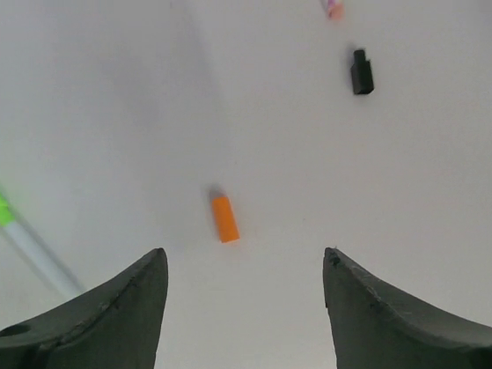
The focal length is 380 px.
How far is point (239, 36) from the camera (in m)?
0.280
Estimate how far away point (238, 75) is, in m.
0.276
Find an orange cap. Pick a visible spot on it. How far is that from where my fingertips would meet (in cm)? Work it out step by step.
Where the fingertips would meet: pixel (245, 258), depth ≈ 14.9 cm
Orange cap: pixel (220, 204), depth ≈ 25.7 cm
Forward = object depth - fingertip depth = 25.7 - 14.9 = 10.8 cm
Right of the fingertips ≈ -1.8 cm
Down from the fingertips ≈ -2.3 cm
Straight-line distance = sqrt(forward^2 + right^2 + down^2) = sqrt(10.8^2 + (-1.8)^2 + (-2.3)^2) = 11.2 cm
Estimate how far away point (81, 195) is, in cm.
24.8
